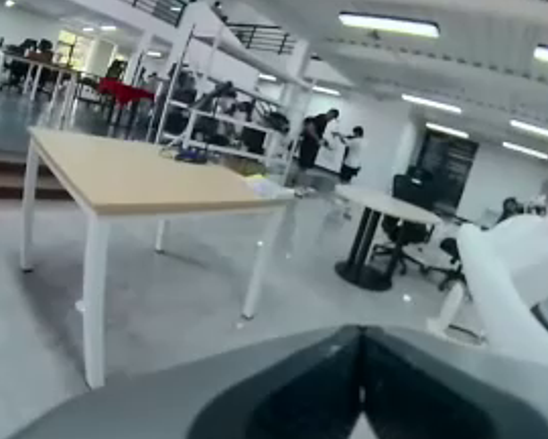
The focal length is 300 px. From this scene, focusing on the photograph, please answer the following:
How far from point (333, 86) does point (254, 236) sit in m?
3.49

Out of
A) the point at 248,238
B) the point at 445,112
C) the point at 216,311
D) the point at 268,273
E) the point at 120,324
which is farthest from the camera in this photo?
the point at 445,112

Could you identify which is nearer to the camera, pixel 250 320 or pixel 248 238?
pixel 250 320

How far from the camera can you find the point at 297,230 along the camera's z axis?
3.56 m

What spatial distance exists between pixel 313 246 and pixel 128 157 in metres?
2.12

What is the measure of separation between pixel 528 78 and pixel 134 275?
4.76 m

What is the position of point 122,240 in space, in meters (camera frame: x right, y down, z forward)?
(-1.077, 0.164, 2.203)

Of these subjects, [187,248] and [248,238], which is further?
[248,238]

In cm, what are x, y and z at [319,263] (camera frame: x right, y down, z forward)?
(40.7, 40.4, 280.5)

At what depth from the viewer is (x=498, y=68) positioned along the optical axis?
121.46 inches

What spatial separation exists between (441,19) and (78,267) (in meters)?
3.89

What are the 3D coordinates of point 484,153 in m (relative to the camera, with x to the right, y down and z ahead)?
(3.463, -1.059, 4.247)

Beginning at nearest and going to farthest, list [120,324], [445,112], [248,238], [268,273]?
[120,324] → [268,273] → [248,238] → [445,112]

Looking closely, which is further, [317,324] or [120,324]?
[317,324]

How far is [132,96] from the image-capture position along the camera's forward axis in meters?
4.58

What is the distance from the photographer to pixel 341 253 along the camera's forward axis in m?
3.20

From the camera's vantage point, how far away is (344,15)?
112.29 inches

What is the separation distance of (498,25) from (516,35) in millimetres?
252

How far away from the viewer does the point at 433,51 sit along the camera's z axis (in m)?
3.52

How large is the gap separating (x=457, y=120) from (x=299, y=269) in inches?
149.39

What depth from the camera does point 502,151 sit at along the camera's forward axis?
4060 millimetres

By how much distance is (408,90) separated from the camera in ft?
14.46

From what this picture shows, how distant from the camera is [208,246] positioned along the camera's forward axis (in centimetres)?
251.6
